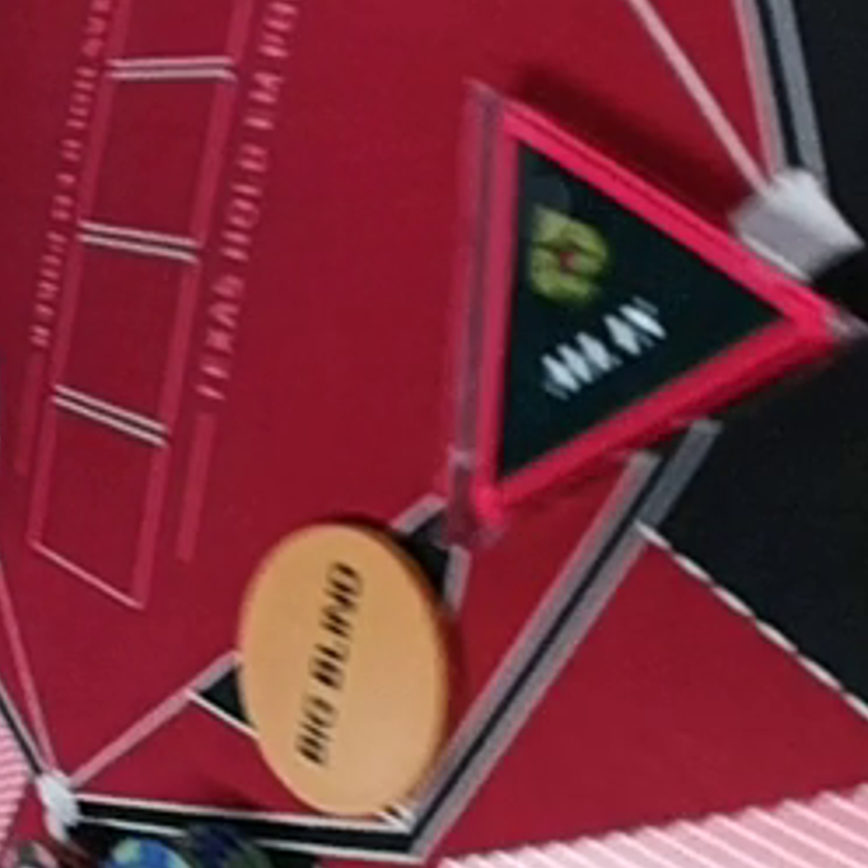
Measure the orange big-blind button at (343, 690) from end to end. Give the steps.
True span ≈ 4.9 cm
Edge pixels: (343, 523), (343, 817)
Span in pixels = 817 − 523 = 294 px
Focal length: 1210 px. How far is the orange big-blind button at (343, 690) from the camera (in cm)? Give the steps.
Distance = focal length × true span / span in pixels = 1210 × 4.9 / 294 = 20.2 cm
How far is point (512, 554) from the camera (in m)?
0.177
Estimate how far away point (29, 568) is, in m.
0.279
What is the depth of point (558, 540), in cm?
17.2
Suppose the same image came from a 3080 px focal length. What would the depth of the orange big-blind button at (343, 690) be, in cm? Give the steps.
Distance = focal length × true span / span in pixels = 3080 × 4.9 / 294 = 51.3 cm
